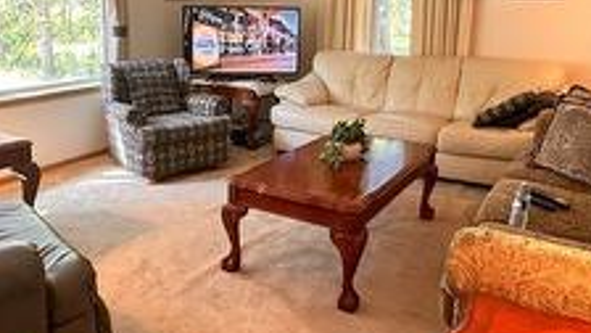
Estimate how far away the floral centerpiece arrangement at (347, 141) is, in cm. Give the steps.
Endpoints: (343, 119), (343, 164)
Physical size: about 23.1 cm
Size in pixels = 164 - 119 = 45 px
Focal length: about 530 px
Depth = focal length * physical size / size in pixels = 530 * 23.1 / 45 = 272.1 cm
